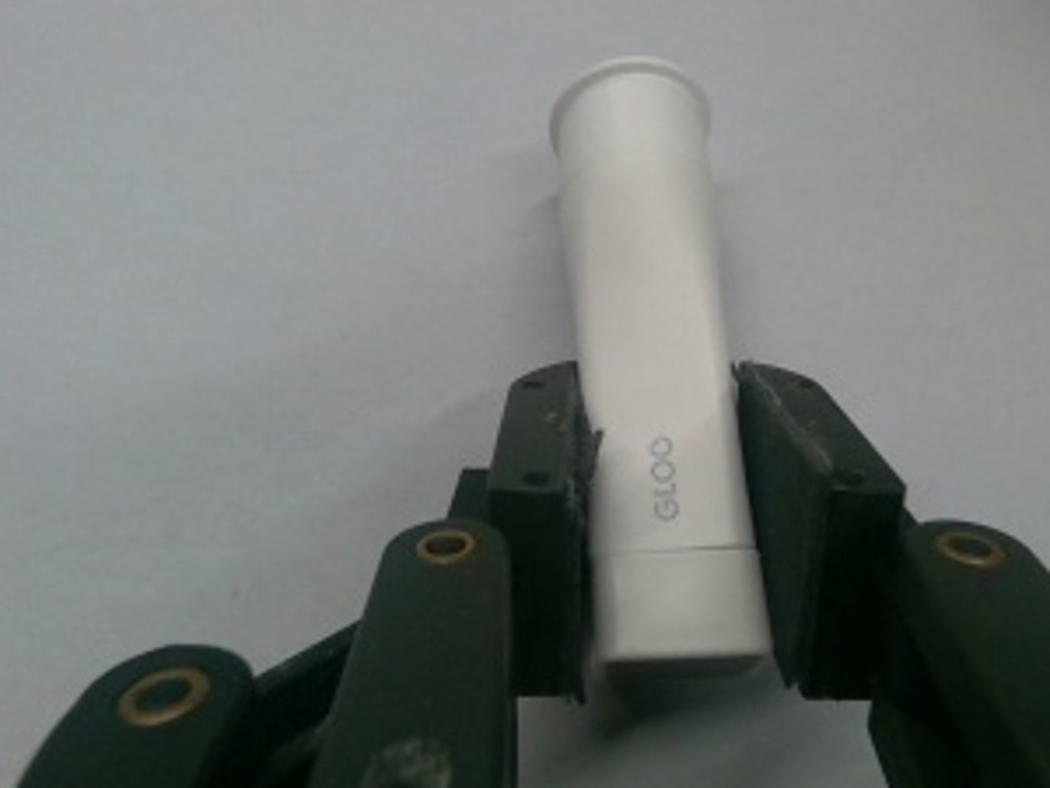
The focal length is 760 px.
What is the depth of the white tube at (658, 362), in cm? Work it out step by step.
Physical size ≈ 1.8 cm
Endpoints: (579, 369), (725, 357)
Apparent size = √((725 − 579)² + (369 − 357)²) = 146 px
Distance from the camera = focal length × physical size ÷ apparent size = 760 × 1.8 ÷ 146 = 9.4 cm
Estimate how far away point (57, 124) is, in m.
0.14
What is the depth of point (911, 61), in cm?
15.6
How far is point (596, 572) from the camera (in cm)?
8.4
